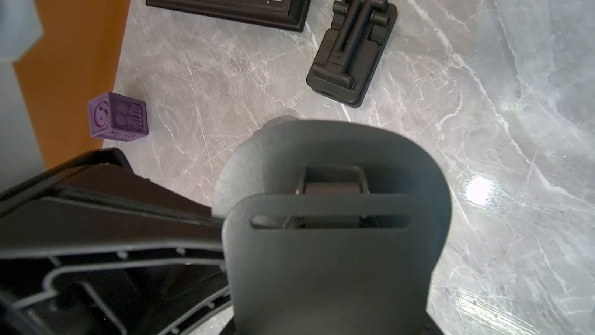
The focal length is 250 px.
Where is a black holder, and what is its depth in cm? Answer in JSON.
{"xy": [350, 51], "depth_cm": 27.2}
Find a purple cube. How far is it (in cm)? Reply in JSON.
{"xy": [116, 113], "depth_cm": 38.5}
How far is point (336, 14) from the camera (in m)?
0.294
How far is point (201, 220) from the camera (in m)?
0.085
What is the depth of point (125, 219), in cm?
7.8
